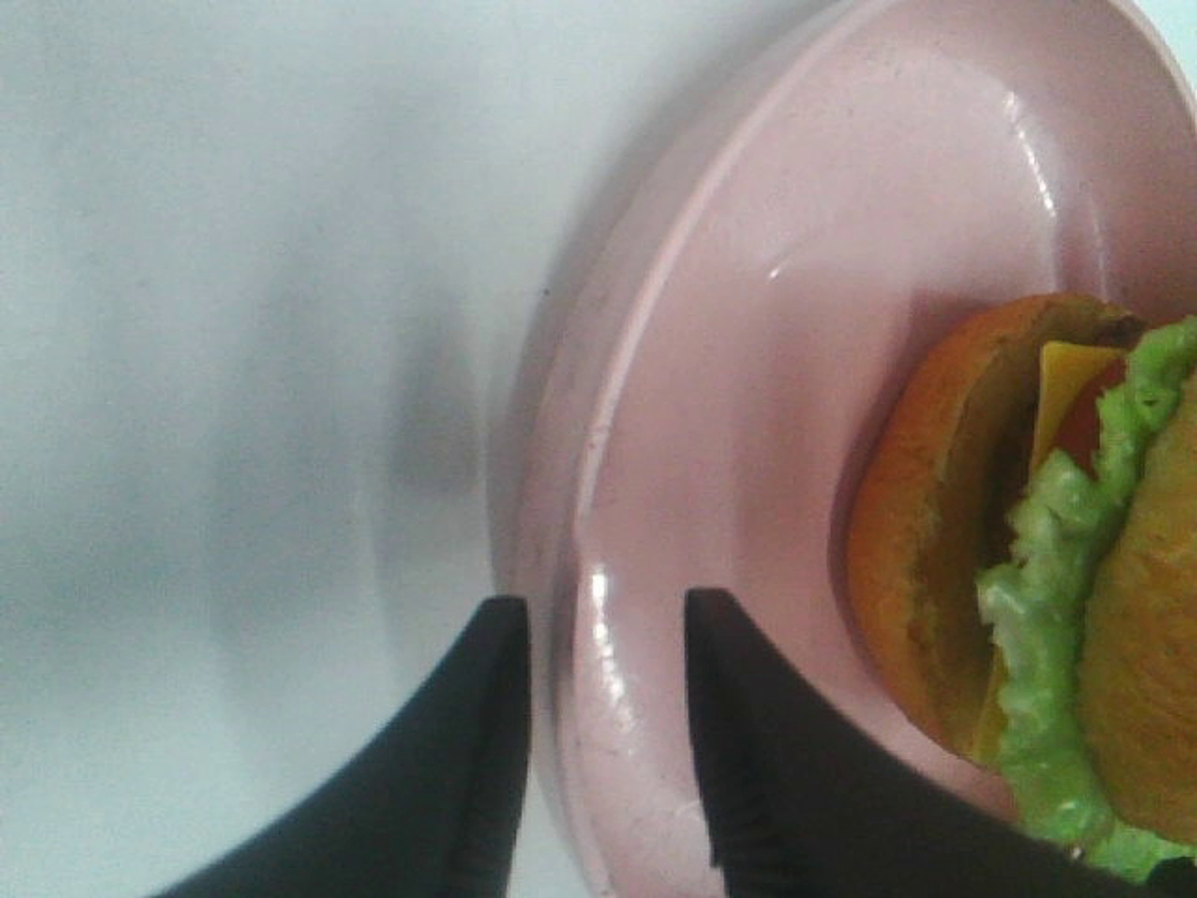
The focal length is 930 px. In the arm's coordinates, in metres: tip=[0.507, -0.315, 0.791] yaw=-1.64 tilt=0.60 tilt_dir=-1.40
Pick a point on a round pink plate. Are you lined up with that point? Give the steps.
Round pink plate: pixel (749, 375)
Going straight down, the gripper lands at: (472, 568)
Error right in the picture ≈ 0.056 m
Error up in the picture ≈ 0.026 m
Picture right, in the arm's axes = (cos(yaw), sin(yaw)) = (cos(-1.64), sin(-1.64)) = (-0.069, -0.998)
Picture up, in the arm's axes = (-sin(yaw), cos(yaw)) = (0.998, -0.069)
Move = error right × picture right + error up × picture up = 0.056 × (-0.069, -0.998) + 0.026 × (0.998, -0.069) = (0.022, -0.058) m
Goal = tip + move = (0.507, -0.315) + (0.022, -0.058) = (0.529, -0.373) m
Length of the move = √(0.022² + (-0.058)²) = 0.062 m
Lined up (within 0.02 m)? 0.062 ≥ 0.02, so no
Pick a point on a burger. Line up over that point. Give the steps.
Burger: pixel (1048, 599)
Going straight down, the gripper lands at: (472, 568)
Error right in the picture ≈ 0.090 m
Error up in the picture ≈ -0.011 m
Picture right, in the arm's axes = (cos(yaw), sin(yaw)) = (cos(-1.64), sin(-1.64)) = (-0.069, -0.998)
Picture up, in the arm's axes = (-sin(yaw), cos(yaw)) = (0.998, -0.069)
Move = error right × picture right + error up × picture up = 0.090 × (-0.069, -0.998) + (-0.011) × (0.998, -0.069) = (-0.017, -0.089) m
Goal = tip + move = (0.507, -0.315) + (-0.017, -0.089) = (0.490, -0.404) m
Length of the move = √((-0.017)² + (-0.089)²) = 0.091 m
Lined up before the move (within 0.02 m)? 0.091 ≥ 0.02, so no
